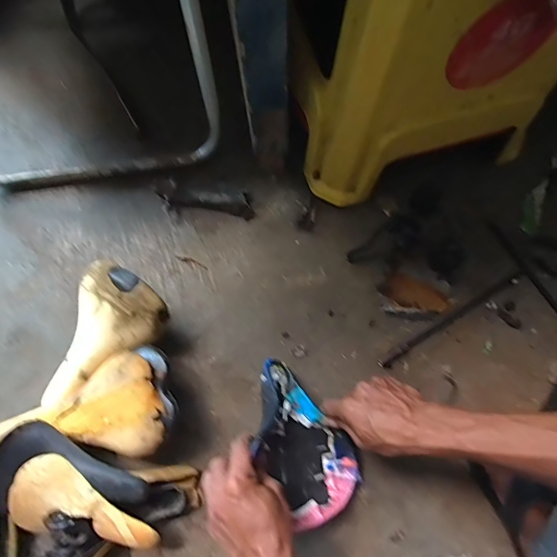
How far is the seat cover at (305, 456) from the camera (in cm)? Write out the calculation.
Endpoints: (263, 365), (347, 506)
Actual span ~ 21.6 cm
Span in the image = sqrt((347 - 263)**2 + (506 - 365)**2) = 164 px
Focal length ~ 400 px
Distance from the camera = focal length * actual span / span in the image = 400 * 21.6 / 164 = 52.7 cm
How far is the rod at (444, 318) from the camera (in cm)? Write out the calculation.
Endpoints: (379, 365), (519, 271)
Actual span ~ 25.6 cm
Span in the image = sqrt((519 - 379)**2 + (365 - 271)**2) = 169 px
Distance from the camera = focal length * actual span / span in the image = 400 * 25.6 / 169 = 60.6 cm
